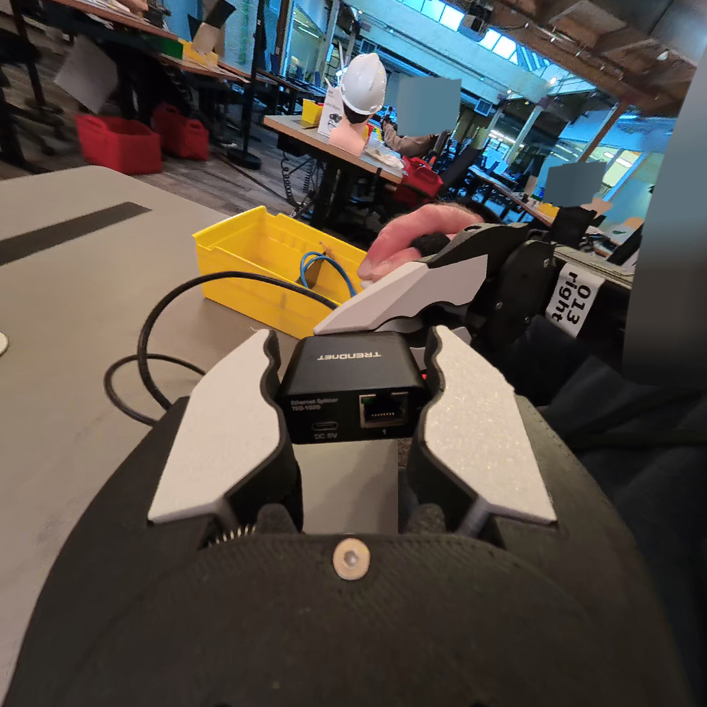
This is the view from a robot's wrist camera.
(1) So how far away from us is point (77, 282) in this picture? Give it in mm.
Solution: 414
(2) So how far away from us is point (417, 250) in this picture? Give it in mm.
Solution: 173
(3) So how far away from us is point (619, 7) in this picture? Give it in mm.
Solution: 2960
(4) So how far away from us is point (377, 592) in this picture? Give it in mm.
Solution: 45
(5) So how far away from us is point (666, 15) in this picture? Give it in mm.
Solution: 2907
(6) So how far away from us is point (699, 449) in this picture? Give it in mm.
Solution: 207
